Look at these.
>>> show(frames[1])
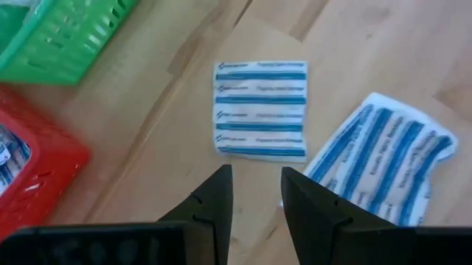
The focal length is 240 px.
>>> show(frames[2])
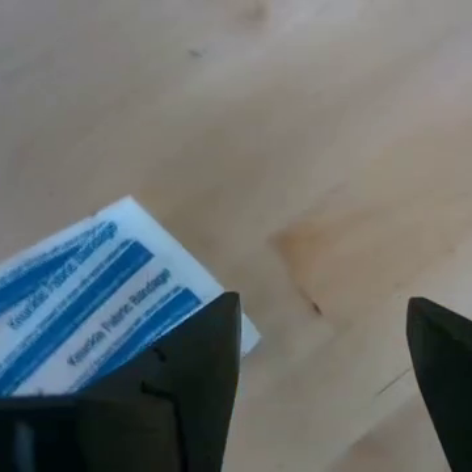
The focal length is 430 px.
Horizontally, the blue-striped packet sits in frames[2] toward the left.
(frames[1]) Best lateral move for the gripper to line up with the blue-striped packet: right.
